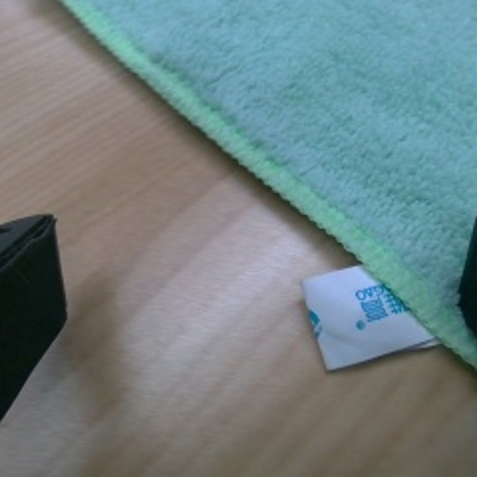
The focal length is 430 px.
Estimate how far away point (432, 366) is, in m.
0.094
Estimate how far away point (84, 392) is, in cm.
9.5
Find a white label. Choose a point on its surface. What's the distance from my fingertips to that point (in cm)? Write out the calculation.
Where the fingertips would meet: at (273, 263), depth ≈ 11.2 cm
White label: at (360, 317), depth ≈ 9.7 cm
Forward = object depth − fingertip depth = 9.7 − 11.2 = -1.5 cm
Right of the fingertips ≈ 1.8 cm
Down from the fingertips ≈ 1.1 cm
Distance = √(forward² + right² + down²) = √((-1.5)² + 1.8² + 1.1²) = 2.6 cm
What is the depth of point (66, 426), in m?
0.093
